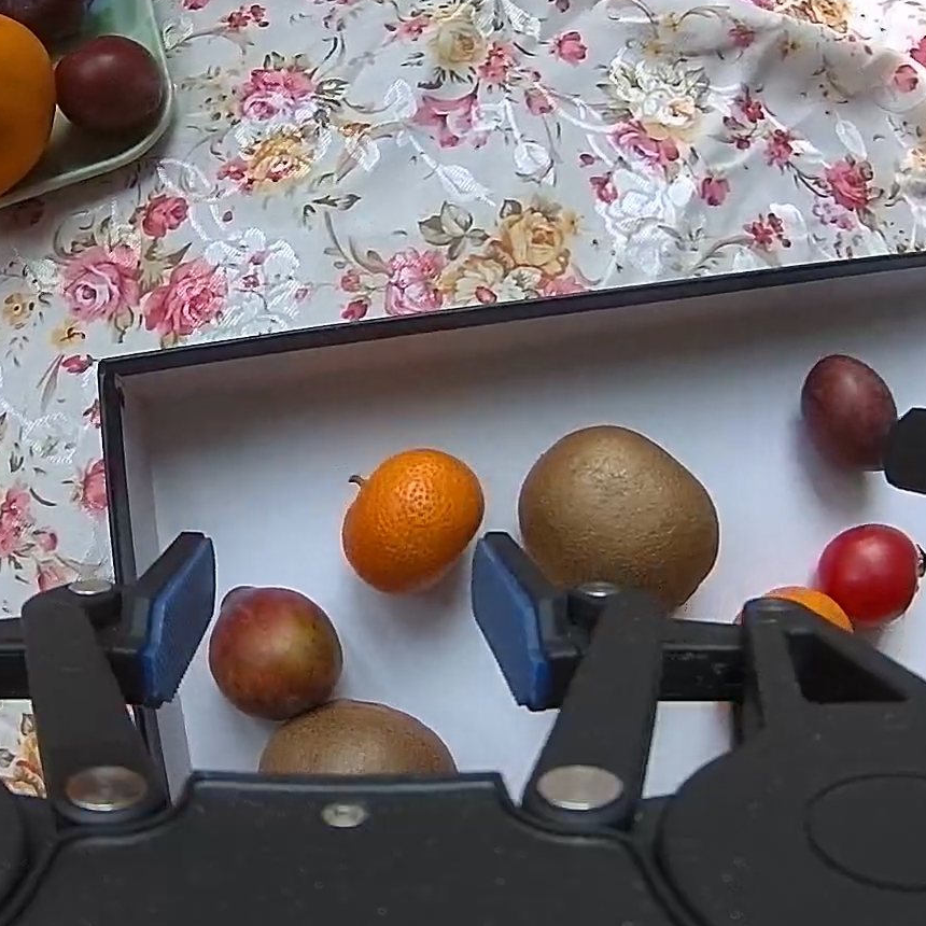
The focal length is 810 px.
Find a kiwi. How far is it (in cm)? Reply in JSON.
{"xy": [617, 519], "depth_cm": 19.4}
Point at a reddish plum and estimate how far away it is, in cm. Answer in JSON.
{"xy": [276, 654], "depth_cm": 19.4}
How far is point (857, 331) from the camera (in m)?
0.252
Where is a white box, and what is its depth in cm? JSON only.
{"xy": [556, 372], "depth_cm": 24.5}
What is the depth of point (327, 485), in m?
0.235
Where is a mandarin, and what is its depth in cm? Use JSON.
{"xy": [410, 519], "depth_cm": 19.5}
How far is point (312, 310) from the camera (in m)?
0.254
